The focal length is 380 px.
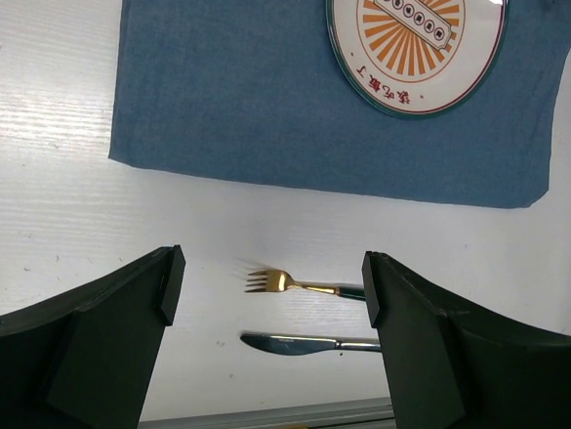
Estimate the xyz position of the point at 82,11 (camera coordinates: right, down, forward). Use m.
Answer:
(-0.163, -0.163, 0.304)

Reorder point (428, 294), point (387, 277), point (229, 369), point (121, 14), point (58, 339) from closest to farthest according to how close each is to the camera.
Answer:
1. point (58, 339)
2. point (428, 294)
3. point (387, 277)
4. point (121, 14)
5. point (229, 369)

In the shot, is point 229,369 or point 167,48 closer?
point 167,48

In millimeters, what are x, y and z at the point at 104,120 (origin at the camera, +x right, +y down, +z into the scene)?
(-153, -80, 324)

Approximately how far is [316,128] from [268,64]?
7.3 cm

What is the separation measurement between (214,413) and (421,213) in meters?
0.31

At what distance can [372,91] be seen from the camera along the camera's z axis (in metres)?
0.37

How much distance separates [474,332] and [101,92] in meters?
0.34

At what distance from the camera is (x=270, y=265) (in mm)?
392

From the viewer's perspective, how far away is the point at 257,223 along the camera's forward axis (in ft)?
1.24

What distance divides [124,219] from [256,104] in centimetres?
15.8

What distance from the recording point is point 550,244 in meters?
0.50

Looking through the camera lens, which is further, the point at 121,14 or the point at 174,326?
the point at 174,326

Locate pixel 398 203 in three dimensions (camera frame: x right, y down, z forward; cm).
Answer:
(12.4, -1.2, 42.0)

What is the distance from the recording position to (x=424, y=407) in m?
0.09

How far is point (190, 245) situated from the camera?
36.5 centimetres

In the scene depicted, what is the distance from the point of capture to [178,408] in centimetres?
39.4

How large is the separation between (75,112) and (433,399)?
33.5 cm

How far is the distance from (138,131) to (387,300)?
27.3 cm

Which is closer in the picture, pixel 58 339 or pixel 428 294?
pixel 58 339

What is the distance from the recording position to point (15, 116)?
30.5 centimetres

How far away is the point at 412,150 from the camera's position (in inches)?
15.98

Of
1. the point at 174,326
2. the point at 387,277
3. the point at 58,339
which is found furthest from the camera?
the point at 174,326
